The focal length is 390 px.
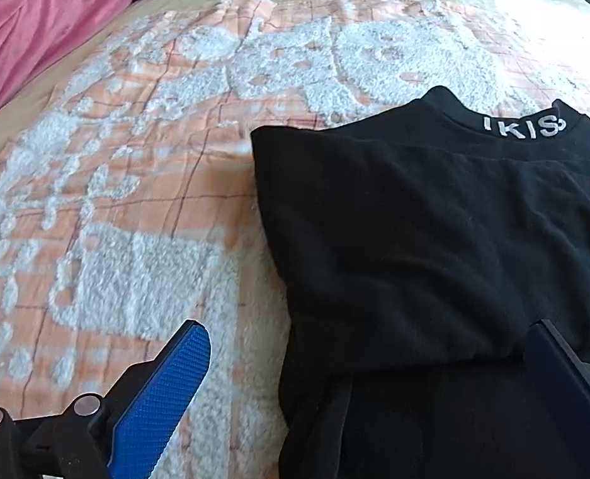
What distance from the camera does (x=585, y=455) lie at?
0.183 feet

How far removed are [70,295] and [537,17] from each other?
75.9 centimetres

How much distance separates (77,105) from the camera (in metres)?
0.331

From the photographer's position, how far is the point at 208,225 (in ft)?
0.770

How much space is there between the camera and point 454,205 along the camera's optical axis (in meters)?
0.205

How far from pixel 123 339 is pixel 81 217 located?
10.1 centimetres

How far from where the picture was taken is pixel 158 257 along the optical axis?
0.729 ft

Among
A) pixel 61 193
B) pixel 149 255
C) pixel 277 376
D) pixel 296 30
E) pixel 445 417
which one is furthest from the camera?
pixel 296 30

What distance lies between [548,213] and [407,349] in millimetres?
137

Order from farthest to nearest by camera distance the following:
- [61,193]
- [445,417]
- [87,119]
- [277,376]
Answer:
1. [87,119]
2. [61,193]
3. [277,376]
4. [445,417]

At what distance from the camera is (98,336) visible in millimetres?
193

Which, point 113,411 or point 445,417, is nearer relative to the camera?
point 113,411

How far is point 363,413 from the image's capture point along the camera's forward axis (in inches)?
6.05

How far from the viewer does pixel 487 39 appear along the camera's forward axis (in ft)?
1.344

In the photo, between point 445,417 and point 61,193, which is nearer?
point 445,417

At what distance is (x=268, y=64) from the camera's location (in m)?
0.358

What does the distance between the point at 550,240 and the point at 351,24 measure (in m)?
0.355

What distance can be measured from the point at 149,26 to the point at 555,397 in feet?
1.852

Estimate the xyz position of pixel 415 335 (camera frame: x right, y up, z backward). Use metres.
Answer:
(0.051, -0.042, -0.157)

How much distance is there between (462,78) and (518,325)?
0.283 meters

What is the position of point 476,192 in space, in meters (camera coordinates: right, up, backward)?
(0.108, 0.028, -0.213)

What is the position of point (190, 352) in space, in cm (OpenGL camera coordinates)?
(-3.1, -3.2, -10.5)

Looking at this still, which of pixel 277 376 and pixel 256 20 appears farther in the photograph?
pixel 256 20
